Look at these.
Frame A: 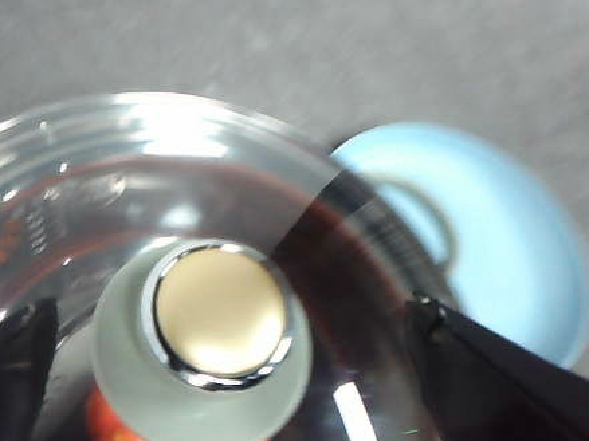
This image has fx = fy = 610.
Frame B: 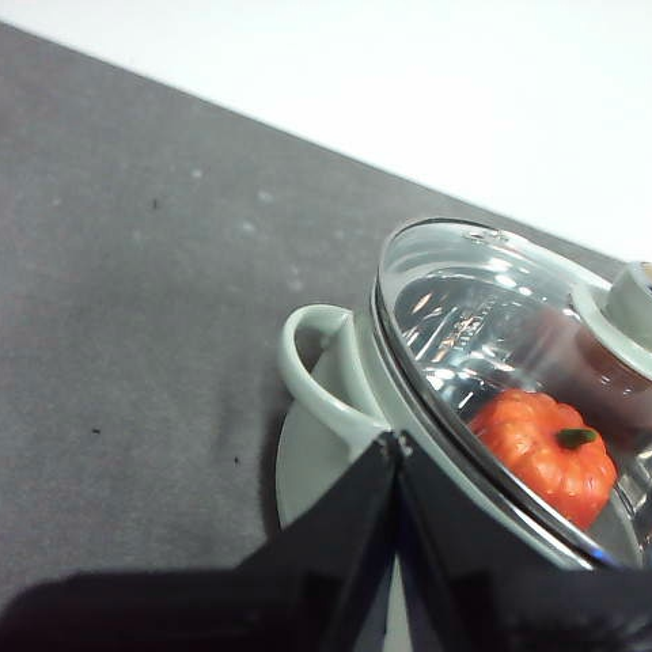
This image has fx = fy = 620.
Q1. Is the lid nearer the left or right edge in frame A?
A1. left

